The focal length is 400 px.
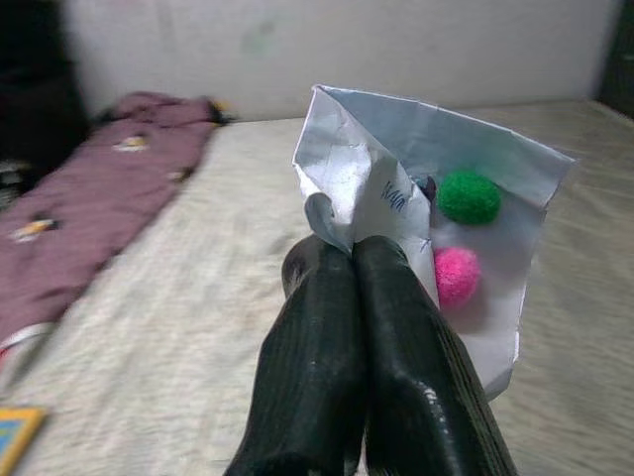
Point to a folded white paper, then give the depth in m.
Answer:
(435, 198), 0.134 m

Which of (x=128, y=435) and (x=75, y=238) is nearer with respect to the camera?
(x=128, y=435)

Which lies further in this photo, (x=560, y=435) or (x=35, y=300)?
(x=35, y=300)

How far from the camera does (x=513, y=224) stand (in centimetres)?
13.7

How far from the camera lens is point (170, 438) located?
474 millimetres

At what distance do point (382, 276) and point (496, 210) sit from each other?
76 millimetres

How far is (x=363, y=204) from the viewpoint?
105 millimetres

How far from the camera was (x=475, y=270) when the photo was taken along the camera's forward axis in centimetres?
13.3

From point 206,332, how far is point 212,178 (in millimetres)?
560

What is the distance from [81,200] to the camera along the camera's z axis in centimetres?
98.2

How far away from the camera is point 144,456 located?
0.46m

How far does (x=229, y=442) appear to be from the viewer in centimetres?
46.1

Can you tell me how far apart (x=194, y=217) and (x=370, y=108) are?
2.734 ft

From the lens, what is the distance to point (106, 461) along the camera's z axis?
459 mm

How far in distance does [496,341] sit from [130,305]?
665 mm

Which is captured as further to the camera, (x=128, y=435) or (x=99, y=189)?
(x=99, y=189)

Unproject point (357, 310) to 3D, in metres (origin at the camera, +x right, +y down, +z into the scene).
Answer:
(0.007, 0.013, 0.069)

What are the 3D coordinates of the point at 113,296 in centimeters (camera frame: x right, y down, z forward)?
(-35.4, 10.8, 70.8)
